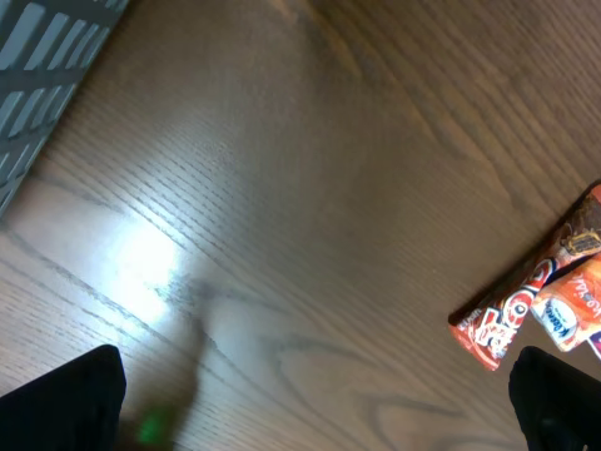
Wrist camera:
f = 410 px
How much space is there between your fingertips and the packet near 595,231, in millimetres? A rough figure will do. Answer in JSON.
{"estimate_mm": 322}
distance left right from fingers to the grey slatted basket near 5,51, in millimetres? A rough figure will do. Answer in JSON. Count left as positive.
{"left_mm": 104}
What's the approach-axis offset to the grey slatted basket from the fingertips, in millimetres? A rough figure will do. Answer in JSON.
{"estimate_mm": 77}
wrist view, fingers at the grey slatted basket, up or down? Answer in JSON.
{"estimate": "up"}
